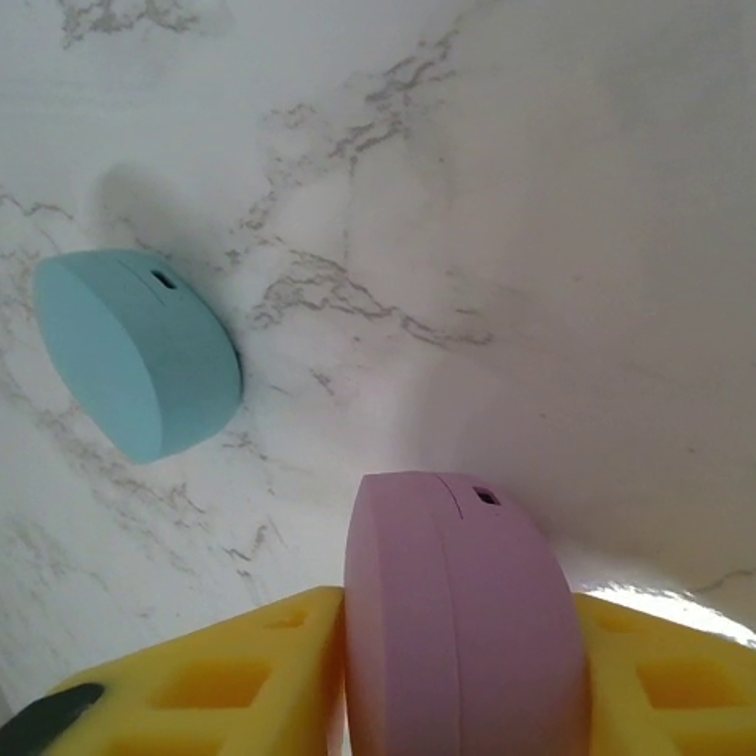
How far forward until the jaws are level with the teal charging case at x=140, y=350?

Looks like 0.051 metres.

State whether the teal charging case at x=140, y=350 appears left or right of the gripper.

Hmm, left.

